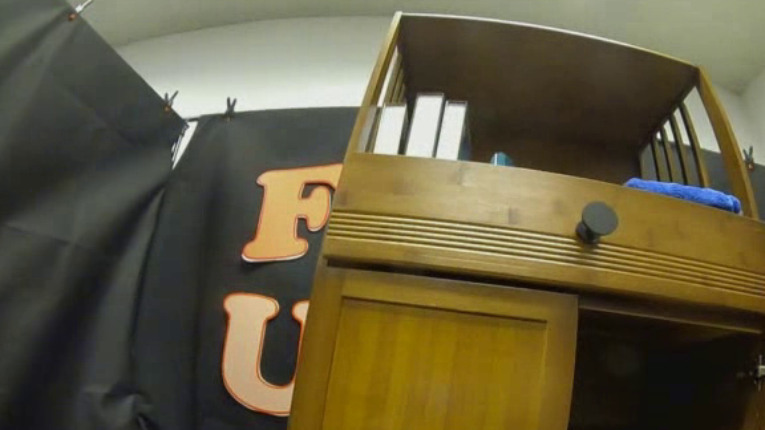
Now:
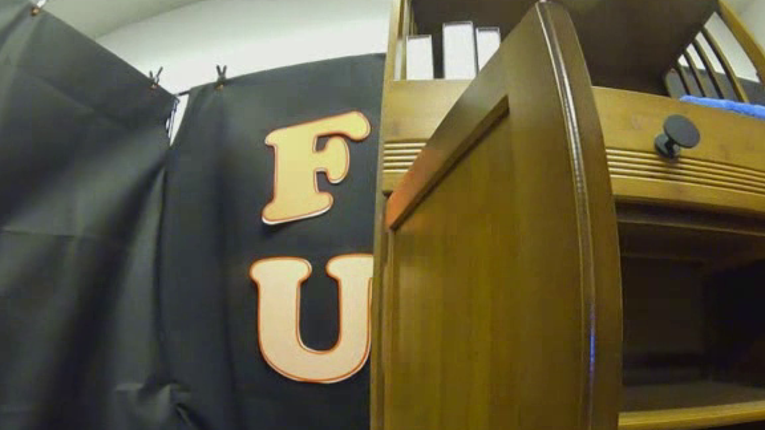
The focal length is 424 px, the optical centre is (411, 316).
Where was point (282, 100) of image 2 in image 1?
[280, 141]
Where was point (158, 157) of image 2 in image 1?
[159, 179]
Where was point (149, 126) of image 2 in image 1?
[156, 148]
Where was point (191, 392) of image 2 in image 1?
[153, 404]
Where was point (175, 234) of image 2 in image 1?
[162, 255]
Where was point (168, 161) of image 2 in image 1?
[167, 184]
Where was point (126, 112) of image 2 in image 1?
[138, 130]
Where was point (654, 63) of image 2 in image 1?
[628, 137]
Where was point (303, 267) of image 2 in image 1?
[271, 306]
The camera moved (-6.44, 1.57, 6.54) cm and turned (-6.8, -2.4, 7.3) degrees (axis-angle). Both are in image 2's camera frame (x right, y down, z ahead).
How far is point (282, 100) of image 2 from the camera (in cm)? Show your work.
Match in image 1: (280, 141)
Lens distortion: too large to triangulate
Estimated depth ≈ 100.8 cm
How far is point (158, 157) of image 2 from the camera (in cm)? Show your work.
Match in image 1: (159, 179)
Lens distortion: too large to triangulate
Estimated depth ≈ 99.1 cm
